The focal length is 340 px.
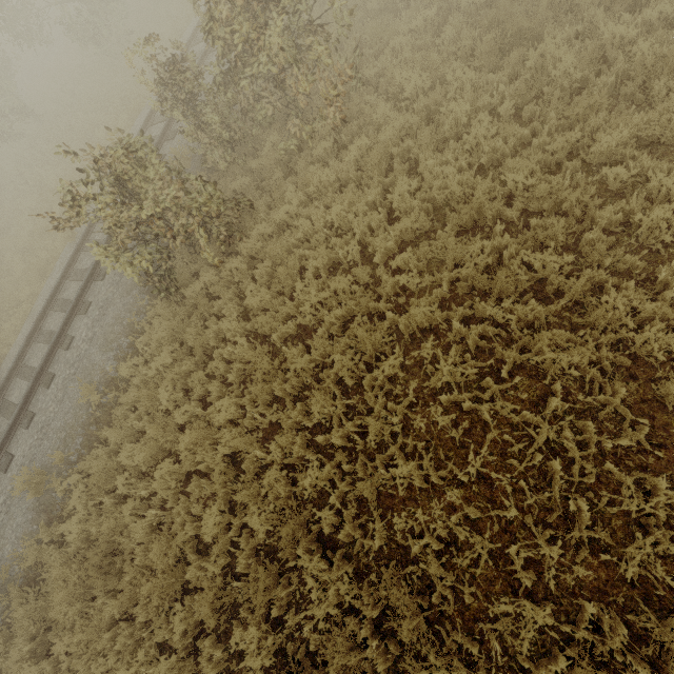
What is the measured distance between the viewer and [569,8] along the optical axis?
689 centimetres

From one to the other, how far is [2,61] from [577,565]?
32.3m

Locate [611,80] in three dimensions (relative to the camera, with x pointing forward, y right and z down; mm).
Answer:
(5637, 4589, -4289)

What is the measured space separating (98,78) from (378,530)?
82.3 feet

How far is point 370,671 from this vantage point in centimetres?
417

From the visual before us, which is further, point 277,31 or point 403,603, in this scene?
point 277,31

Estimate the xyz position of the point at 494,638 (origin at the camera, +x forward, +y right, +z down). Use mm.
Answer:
(3656, 1708, 3273)

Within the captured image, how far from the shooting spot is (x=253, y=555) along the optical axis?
549 centimetres

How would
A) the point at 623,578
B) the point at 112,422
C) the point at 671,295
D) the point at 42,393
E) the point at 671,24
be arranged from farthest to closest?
1. the point at 42,393
2. the point at 112,422
3. the point at 671,24
4. the point at 671,295
5. the point at 623,578

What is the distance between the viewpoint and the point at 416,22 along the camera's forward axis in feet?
25.9

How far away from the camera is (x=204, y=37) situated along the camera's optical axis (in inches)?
263

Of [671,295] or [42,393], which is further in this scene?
[42,393]

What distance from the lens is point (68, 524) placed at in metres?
7.04

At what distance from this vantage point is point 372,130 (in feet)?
25.6

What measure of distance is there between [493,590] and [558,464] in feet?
5.68

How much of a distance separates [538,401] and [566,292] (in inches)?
65.0

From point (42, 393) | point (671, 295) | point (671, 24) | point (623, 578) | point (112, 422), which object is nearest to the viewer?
point (623, 578)

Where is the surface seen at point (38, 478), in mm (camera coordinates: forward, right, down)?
(7391, -6548, 3106)

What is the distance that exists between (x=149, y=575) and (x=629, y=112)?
36.0 ft

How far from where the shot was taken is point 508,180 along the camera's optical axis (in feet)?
18.2

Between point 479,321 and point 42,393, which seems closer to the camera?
point 479,321

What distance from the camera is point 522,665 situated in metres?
3.53
